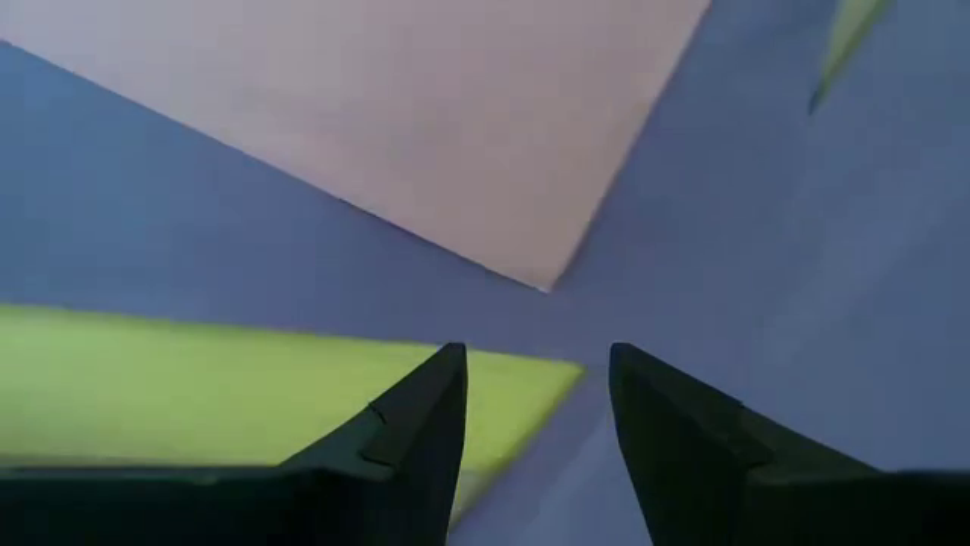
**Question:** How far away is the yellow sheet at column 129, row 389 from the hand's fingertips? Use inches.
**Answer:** 6

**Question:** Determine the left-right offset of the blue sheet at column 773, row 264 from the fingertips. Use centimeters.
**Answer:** right 9

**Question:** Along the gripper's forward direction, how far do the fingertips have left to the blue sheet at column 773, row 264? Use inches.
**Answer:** 3

